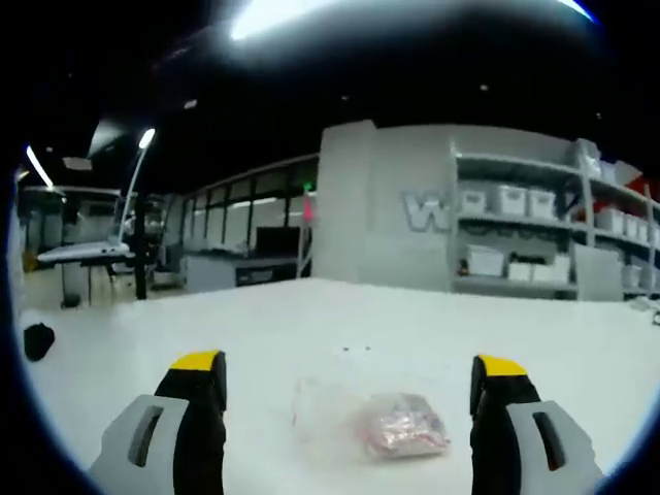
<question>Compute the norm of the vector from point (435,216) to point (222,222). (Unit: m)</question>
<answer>Around 4.495 m, point to point.</answer>
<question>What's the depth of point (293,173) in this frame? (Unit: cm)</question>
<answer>I'd say 379.2 cm.</answer>
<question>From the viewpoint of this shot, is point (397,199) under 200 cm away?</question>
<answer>no</answer>
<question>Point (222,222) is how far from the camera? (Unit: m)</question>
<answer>4.574 m, roughly.</answer>
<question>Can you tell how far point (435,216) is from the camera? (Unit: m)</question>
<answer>Approximately 2.351 m.</answer>
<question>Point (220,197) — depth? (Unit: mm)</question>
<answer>About 4644 mm.</answer>
